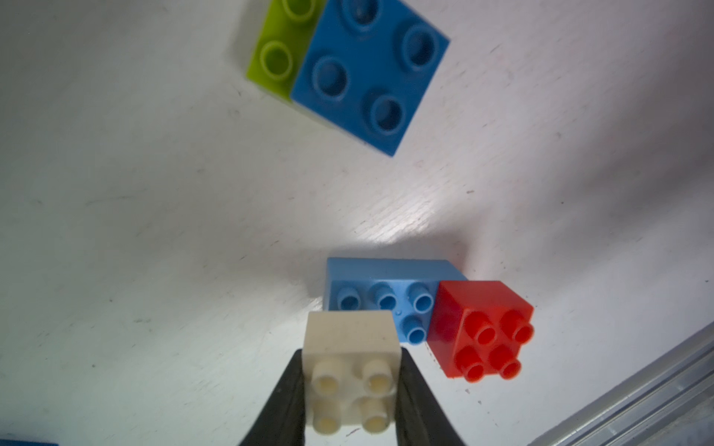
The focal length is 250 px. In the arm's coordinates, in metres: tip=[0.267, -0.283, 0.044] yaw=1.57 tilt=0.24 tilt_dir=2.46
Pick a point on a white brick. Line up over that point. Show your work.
White brick: at (349, 339)
Going straight down, the gripper lands at: (354, 361)
Gap right in the picture ≈ -0.002 m
Gap up in the picture ≈ 0.017 m
Picture right, in the arm's axes = (cos(yaw), sin(yaw)) = (cos(1.57), sin(1.57)) = (0.001, 1.000)
Picture up, in the arm's axes = (-sin(yaw), cos(yaw)) = (-1.000, 0.001)
Move = gap right × picture right + gap up × picture up = -0.002 × (0.001, 1.000) + 0.017 × (-1.000, 0.001) = (-0.017, -0.002) m
New position = tip + move = (0.267, -0.283) + (-0.017, -0.002) = (0.250, -0.285) m
Distance to move = √((-0.017)² + (-0.002)²) = 0.017 m
Lined up already (within 0.02 m)? 0.017 < 0.02, so yes
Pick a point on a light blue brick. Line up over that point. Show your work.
Light blue brick: at (386, 293)
Going straight down, the gripper lands at: (354, 361)
Gap right in the picture ≈ 0.016 m
Gap up in the picture ≈ 0.018 m
Picture right, in the arm's axes = (cos(yaw), sin(yaw)) = (cos(1.57), sin(1.57)) = (0.001, 1.000)
Picture up, in the arm's axes = (-sin(yaw), cos(yaw)) = (-1.000, 0.001)
Move = gap right × picture right + gap up × picture up = 0.016 × (0.001, 1.000) + 0.018 × (-1.000, 0.001) = (-0.018, 0.016) m
New position = tip + move = (0.267, -0.283) + (-0.018, 0.016) = (0.249, -0.267) m
Distance to move = √((-0.018)² + 0.016²) = 0.024 m
Lined up already (within 0.02 m)? 0.024 ≥ 0.02, so no
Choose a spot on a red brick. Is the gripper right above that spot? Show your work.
Red brick: at (483, 332)
Going straight down, the gripper lands at: (354, 361)
Gap right in the picture ≈ 0.056 m
Gap up in the picture ≈ 0.003 m
Picture right, in the arm's axes = (cos(yaw), sin(yaw)) = (cos(1.57), sin(1.57)) = (0.001, 1.000)
Picture up, in the arm's axes = (-sin(yaw), cos(yaw)) = (-1.000, 0.001)
Move = gap right × picture right + gap up × picture up = 0.056 × (0.001, 1.000) + 0.003 × (-1.000, 0.001) = (-0.003, 0.056) m
New position = tip + move = (0.267, -0.283) + (-0.003, 0.056) = (0.264, -0.227) m
Distance to move = √((-0.003)² + 0.056²) = 0.056 m
Lined up (within 0.02 m)? 0.056 ≥ 0.02, so no
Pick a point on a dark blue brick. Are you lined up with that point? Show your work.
Dark blue brick: at (366, 73)
Going straight down, the gripper lands at: (354, 361)
Gap right in the picture ≈ 0.003 m
Gap up in the picture ≈ 0.091 m
Picture right, in the arm's axes = (cos(yaw), sin(yaw)) = (cos(1.57), sin(1.57)) = (0.001, 1.000)
Picture up, in the arm's axes = (-sin(yaw), cos(yaw)) = (-1.000, 0.001)
Move = gap right × picture right + gap up × picture up = 0.003 × (0.001, 1.000) + 0.091 × (-1.000, 0.001) = (-0.091, 0.003) m
New position = tip + move = (0.267, -0.283) + (-0.091, 0.003) = (0.176, -0.280) m
Distance to move = √((-0.091)² + 0.003²) = 0.091 m
Lined up (within 0.02 m)? 0.091 ≥ 0.02, so no
